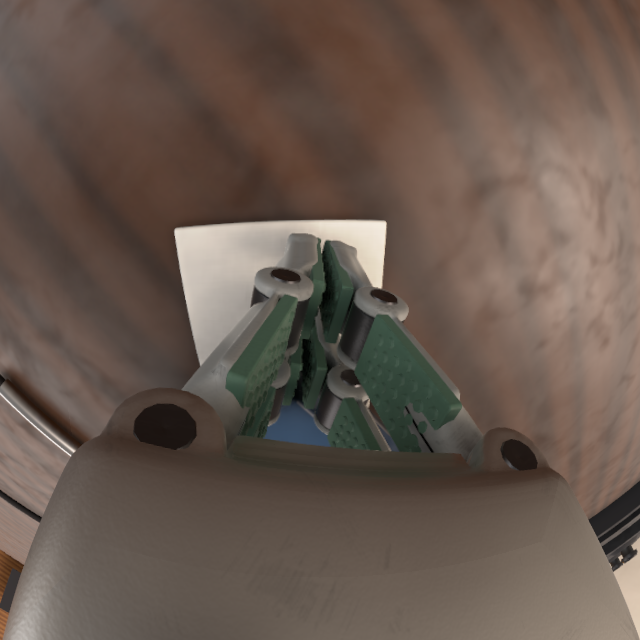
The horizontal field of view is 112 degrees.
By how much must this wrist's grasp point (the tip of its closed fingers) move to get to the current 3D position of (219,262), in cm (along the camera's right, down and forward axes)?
(-4.4, -2.3, 2.0)

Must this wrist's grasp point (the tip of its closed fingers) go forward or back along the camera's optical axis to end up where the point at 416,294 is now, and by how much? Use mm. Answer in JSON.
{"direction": "forward", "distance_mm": 37}

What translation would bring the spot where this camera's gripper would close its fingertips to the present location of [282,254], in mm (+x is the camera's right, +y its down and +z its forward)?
(-13, -26, 20)

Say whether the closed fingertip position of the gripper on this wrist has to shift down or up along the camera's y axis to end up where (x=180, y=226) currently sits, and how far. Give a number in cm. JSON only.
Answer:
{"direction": "up", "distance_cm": 4.0}

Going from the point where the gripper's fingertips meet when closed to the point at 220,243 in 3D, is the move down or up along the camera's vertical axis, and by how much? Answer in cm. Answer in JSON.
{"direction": "up", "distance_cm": 3.1}

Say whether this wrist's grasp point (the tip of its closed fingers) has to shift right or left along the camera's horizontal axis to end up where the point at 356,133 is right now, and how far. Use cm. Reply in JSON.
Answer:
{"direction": "right", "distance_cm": 2.0}

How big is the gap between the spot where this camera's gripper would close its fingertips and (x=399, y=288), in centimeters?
5.8

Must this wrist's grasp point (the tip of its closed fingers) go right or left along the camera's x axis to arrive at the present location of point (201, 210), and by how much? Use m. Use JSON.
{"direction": "left", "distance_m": 0.051}

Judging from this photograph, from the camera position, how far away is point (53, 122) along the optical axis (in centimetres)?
10.6

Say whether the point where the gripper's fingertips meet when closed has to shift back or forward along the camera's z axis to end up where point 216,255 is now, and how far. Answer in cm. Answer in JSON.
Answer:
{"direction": "forward", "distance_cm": 1.8}

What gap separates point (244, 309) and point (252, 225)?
0.142 ft

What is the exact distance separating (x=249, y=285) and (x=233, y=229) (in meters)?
0.03

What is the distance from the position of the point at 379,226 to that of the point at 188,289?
0.10 meters

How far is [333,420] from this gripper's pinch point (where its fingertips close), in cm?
4.5

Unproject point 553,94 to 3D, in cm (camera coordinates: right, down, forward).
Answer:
(12.3, -11.9, 11.2)

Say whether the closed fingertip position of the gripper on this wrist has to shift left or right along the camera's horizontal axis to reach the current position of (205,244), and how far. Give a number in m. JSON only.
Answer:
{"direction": "left", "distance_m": 0.050}

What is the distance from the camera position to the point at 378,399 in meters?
0.08

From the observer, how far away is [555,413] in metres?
0.23

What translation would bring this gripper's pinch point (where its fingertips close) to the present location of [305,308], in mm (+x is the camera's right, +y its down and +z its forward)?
(0, 1, -43)

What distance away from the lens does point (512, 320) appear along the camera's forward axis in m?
0.18
